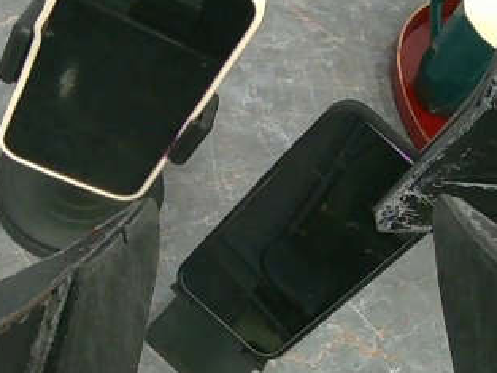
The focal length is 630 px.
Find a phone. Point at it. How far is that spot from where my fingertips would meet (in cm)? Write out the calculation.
Where the fingertips would meet: pixel (297, 215), depth: about 14.9 cm
Phone: pixel (148, 16), depth: about 24.6 cm
Forward = object depth - fingertip depth = 24.6 - 14.9 = 9.7 cm
Right of the fingertips: about -6.0 cm
Down from the fingertips: about -6.6 cm
Straight-line distance = sqrt(forward^2 + right^2 + down^2) = sqrt(9.7^2 + (-6.0)^2 + (-6.6)^2) = 13.2 cm
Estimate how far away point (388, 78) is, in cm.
62.0
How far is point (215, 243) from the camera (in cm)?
32.9
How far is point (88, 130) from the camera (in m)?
0.290
